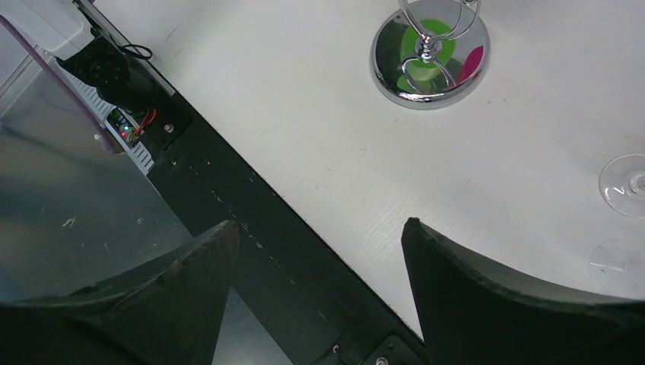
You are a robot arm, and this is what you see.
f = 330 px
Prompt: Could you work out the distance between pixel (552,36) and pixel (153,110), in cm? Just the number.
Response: 56.6

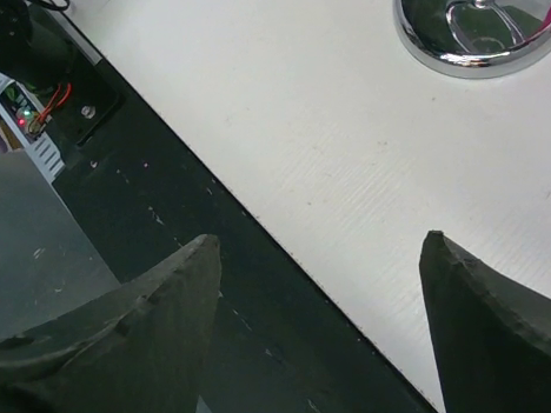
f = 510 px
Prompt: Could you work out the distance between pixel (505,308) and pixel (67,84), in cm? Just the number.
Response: 55.3

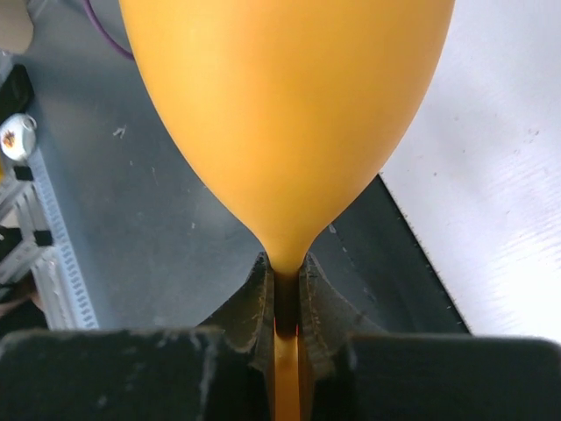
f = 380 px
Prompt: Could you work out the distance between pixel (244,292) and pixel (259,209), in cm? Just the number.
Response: 2.3

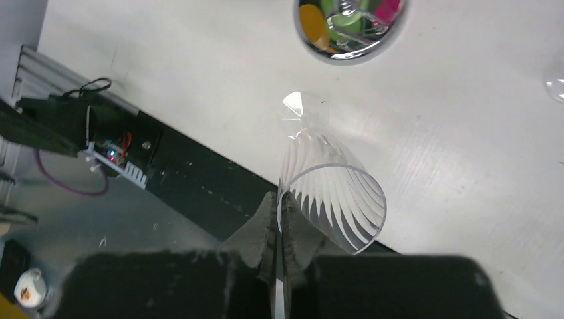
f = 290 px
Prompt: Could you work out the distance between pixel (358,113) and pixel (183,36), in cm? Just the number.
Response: 31.4

